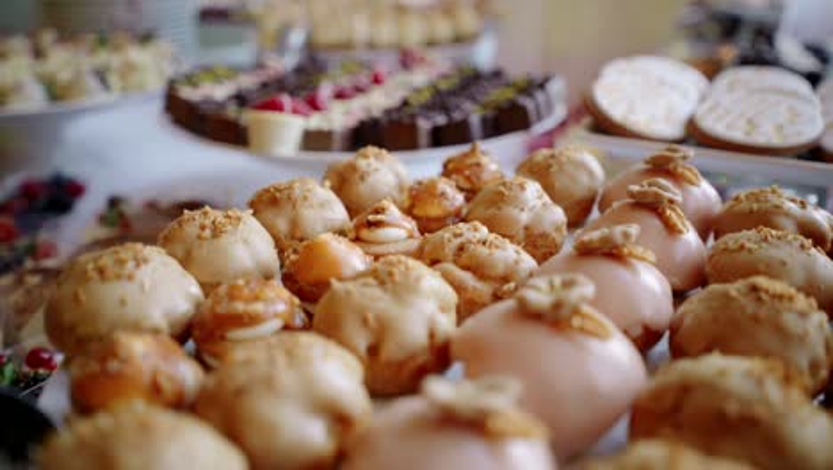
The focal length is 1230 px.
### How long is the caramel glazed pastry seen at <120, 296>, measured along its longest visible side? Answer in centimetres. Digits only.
5.2

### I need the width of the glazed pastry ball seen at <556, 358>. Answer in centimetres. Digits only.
5.2

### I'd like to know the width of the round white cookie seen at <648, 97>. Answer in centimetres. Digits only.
6.8

